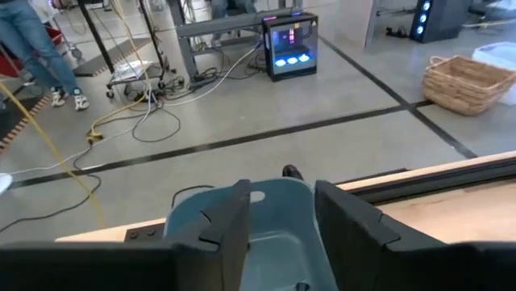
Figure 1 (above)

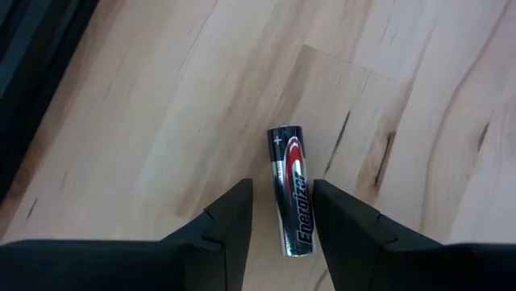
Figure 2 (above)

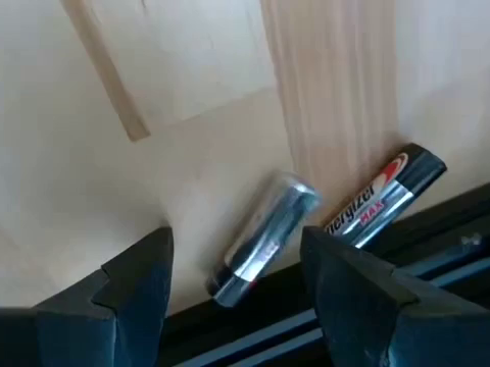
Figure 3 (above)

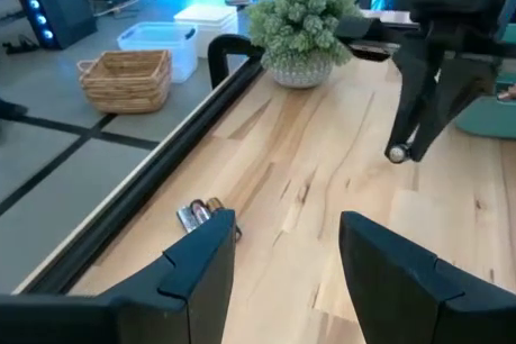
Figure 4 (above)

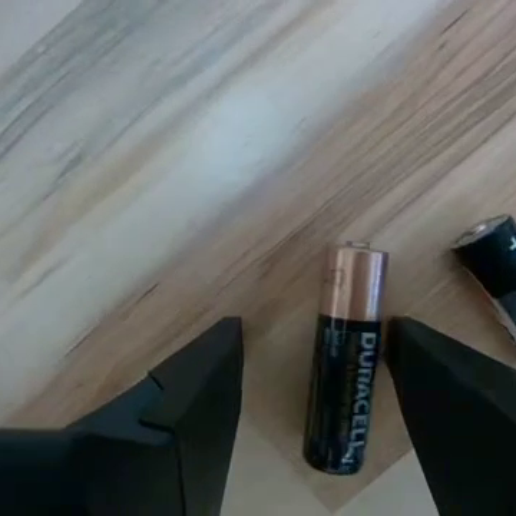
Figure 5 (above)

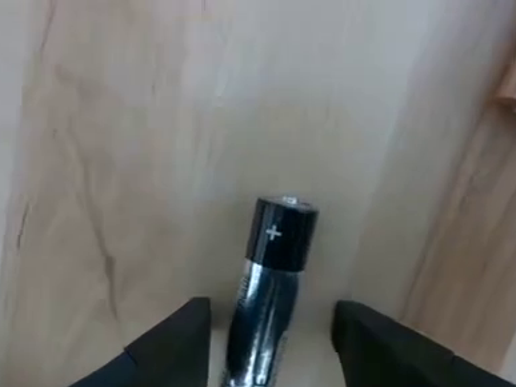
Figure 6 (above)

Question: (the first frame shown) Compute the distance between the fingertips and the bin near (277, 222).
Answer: That's about 20.1 cm.

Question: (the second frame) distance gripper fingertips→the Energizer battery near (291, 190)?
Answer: Estimated at 1.1 cm.

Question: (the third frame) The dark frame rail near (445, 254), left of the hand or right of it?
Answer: Easy: right.

